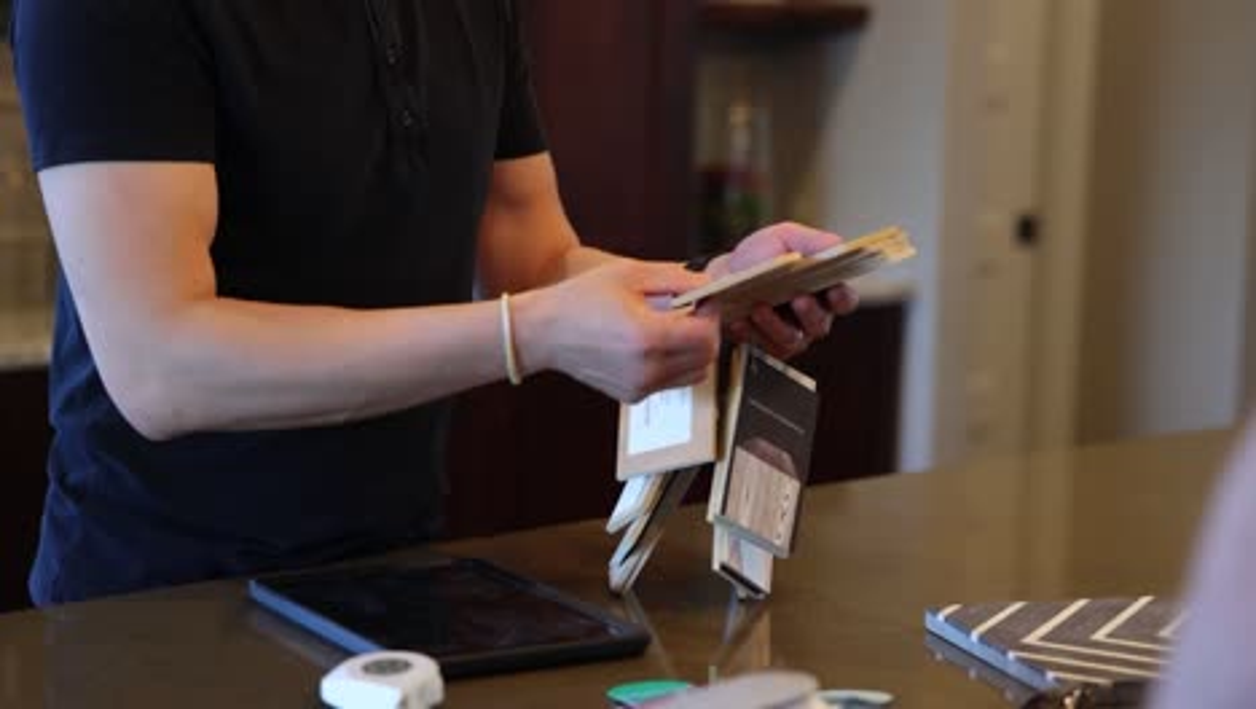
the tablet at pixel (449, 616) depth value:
66.1 in
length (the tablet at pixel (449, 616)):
9.4 in
